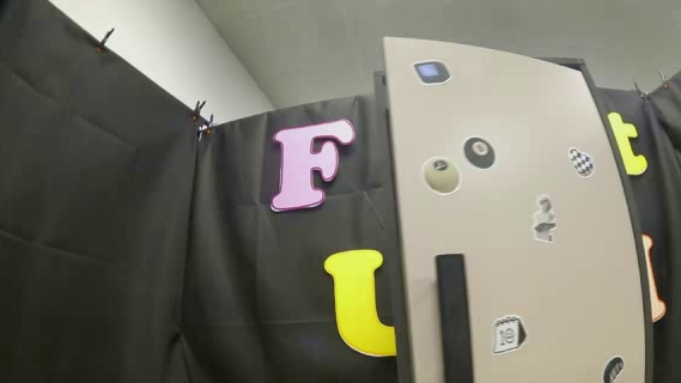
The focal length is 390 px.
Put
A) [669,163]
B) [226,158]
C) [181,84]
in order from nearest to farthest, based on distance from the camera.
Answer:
[669,163]
[226,158]
[181,84]

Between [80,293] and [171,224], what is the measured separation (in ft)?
1.549

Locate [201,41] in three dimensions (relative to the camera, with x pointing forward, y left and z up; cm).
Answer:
(242.0, 101.4, 124.5)

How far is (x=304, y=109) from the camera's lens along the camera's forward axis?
1442 millimetres

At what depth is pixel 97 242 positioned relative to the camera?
956mm

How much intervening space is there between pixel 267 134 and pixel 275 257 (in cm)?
56.3

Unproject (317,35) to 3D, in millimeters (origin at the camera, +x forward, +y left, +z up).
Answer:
(2739, 209, 1384)

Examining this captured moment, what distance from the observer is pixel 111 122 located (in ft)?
3.694

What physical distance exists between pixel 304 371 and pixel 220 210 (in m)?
0.684

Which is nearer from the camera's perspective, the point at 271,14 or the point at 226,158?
the point at 226,158

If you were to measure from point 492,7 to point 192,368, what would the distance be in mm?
2905

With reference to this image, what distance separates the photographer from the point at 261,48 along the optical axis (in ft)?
9.431

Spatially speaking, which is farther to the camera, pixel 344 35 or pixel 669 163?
pixel 344 35

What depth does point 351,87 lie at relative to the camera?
3.281 m

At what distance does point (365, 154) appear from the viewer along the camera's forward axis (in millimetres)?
1249

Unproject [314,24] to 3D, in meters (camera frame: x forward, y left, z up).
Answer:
(2.634, 0.235, 1.441)

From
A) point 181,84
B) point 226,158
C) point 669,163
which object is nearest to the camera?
point 669,163

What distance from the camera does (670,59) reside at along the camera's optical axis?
215.0 cm

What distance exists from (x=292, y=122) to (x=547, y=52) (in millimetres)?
2345

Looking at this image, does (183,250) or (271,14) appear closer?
(183,250)

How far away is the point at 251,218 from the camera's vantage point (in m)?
1.234

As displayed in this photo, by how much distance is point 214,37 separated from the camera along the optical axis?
2.600 m

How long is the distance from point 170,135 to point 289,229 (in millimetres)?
699
